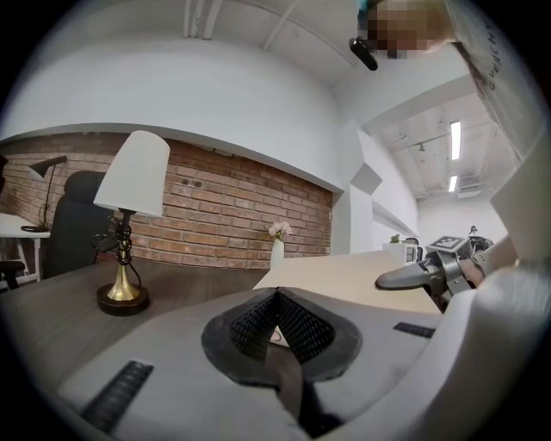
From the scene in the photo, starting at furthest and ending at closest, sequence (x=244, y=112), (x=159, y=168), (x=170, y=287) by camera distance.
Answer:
(x=244, y=112) > (x=170, y=287) > (x=159, y=168)

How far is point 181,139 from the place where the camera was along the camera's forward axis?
1.899 feet

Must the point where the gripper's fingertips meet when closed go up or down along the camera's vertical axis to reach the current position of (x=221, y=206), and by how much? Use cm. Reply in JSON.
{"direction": "up", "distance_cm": 13.7}

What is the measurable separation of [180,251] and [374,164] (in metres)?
1.654

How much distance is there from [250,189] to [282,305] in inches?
30.95

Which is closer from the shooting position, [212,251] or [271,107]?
[212,251]

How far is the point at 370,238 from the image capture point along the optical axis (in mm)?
1097

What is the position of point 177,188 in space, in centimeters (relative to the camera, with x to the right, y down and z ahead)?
(-54.7, -18.0, 61.0)

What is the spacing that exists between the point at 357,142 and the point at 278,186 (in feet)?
2.807

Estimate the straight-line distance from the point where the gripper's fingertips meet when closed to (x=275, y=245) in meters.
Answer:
0.632

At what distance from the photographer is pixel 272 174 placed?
2.945 feet

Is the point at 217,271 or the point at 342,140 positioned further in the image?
the point at 342,140

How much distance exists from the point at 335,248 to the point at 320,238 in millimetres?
164

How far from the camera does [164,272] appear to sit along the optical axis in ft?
1.385

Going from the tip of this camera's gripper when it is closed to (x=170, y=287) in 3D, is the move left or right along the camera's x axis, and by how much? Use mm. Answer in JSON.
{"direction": "left", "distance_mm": 352}

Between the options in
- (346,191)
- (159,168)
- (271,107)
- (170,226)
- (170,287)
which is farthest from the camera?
(346,191)

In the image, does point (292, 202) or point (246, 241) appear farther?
point (292, 202)

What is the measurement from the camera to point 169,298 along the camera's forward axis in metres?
0.263

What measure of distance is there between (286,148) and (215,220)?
2.125ft

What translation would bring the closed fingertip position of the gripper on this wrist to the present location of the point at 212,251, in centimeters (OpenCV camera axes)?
(-36.5, 11.7, 56.1)

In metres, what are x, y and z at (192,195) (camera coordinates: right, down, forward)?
(-0.469, -0.143, 0.646)

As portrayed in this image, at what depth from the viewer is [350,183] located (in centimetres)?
102.2

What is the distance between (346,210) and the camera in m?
1.017

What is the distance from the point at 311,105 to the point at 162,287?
170.5 cm

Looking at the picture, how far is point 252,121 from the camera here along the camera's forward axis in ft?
2.347

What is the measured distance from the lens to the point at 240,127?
0.674 meters

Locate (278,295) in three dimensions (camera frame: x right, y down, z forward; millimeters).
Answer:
(2, 64, 101)
